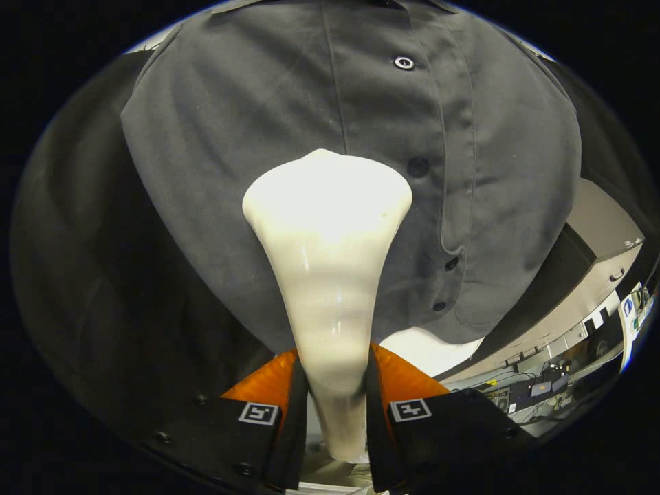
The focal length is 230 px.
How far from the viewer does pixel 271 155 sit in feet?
0.449

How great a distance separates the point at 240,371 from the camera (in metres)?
1.061

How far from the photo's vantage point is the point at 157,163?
0.123 metres

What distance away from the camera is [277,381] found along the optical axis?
92 mm

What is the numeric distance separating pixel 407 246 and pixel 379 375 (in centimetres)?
12.8

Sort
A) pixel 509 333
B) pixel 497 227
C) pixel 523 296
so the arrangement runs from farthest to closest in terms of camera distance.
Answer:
pixel 509 333 → pixel 523 296 → pixel 497 227

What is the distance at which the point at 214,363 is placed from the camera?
85.1cm

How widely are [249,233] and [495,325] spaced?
401 mm

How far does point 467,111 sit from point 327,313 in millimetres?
194

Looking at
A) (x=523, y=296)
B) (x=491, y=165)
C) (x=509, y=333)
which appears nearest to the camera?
(x=491, y=165)

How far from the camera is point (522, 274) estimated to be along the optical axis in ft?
0.725

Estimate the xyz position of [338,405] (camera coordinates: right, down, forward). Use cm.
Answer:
(0.4, 10.4, 9.8)

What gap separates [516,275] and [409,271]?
0.175m

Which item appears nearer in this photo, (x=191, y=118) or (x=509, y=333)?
(x=191, y=118)

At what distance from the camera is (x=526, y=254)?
20.4cm

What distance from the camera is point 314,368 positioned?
0.342 feet

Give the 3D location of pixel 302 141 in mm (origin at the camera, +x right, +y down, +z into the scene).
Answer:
(-19, -80, 133)

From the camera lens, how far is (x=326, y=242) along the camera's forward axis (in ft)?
0.382

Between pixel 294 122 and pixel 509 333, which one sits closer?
pixel 294 122

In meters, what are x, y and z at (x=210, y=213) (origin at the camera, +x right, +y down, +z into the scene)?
(-0.092, -0.031, 0.155)

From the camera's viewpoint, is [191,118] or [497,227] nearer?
[191,118]

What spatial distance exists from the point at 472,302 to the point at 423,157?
222 millimetres

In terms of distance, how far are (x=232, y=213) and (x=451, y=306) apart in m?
0.265
